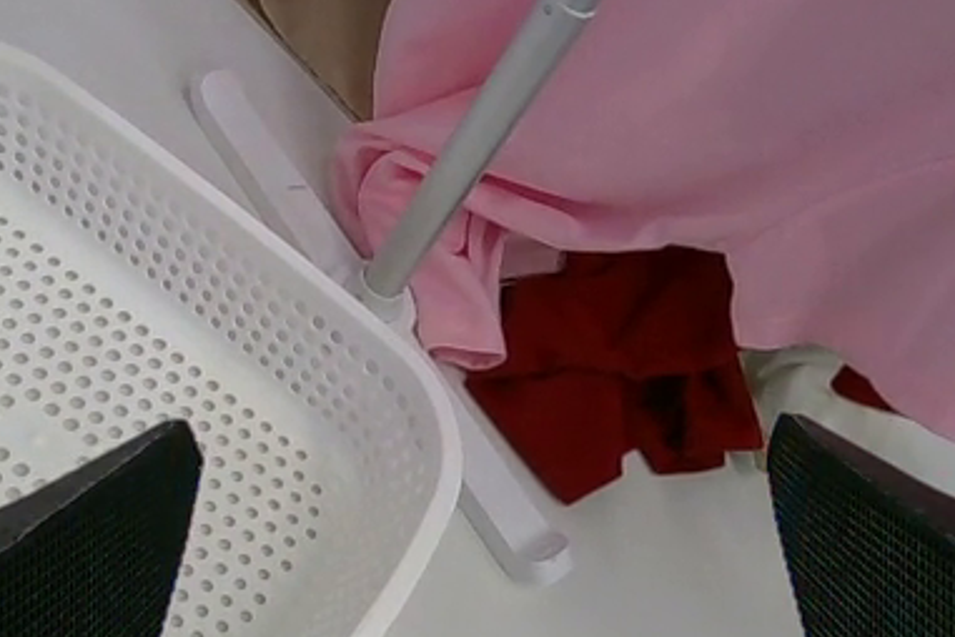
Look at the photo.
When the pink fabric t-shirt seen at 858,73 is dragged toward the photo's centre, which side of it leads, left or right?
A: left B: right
A: left
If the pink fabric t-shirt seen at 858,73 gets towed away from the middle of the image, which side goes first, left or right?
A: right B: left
A: right
